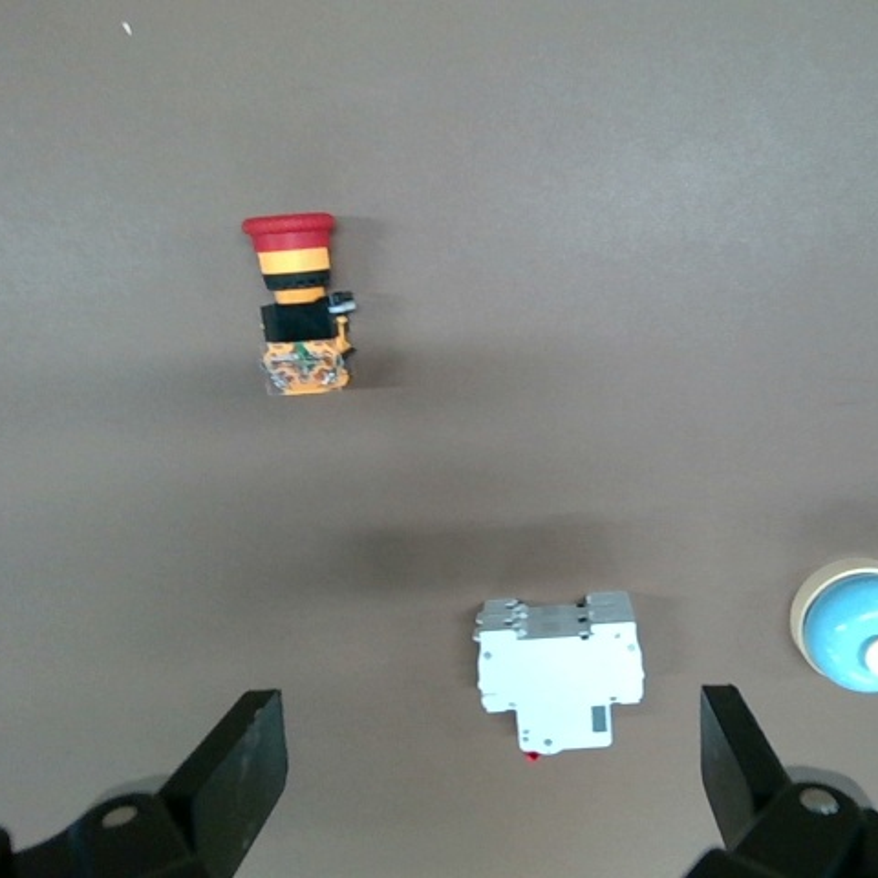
The estimated width of the breaker located at x=558, y=668 is 7.9 cm.
